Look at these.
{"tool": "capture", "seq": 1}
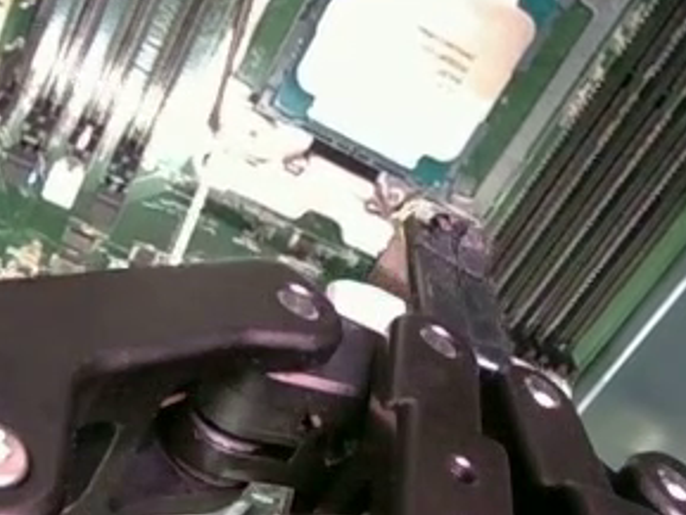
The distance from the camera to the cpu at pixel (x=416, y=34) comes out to 21 cm.
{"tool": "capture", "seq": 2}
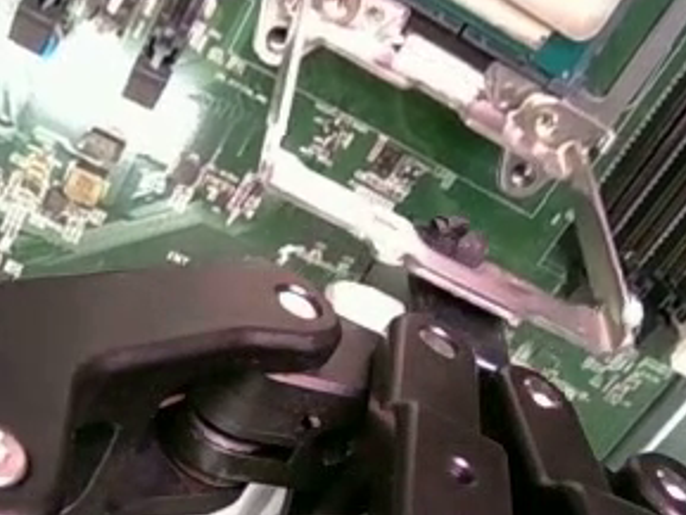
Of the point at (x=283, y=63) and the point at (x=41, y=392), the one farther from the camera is the point at (x=283, y=63).
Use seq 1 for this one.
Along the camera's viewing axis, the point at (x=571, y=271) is 25 cm out.
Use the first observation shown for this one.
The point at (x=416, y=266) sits 15 cm from the camera.
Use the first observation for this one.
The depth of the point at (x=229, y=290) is 11 cm.
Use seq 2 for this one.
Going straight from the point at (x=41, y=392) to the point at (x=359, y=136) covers 12 cm.
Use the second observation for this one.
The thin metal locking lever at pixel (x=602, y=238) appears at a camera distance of 18 cm.
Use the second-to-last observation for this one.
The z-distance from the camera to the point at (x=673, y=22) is 22 cm.
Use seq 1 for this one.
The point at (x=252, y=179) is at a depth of 23 cm.
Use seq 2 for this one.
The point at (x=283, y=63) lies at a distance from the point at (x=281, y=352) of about 9 cm.
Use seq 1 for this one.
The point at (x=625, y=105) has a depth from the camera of 23 cm.
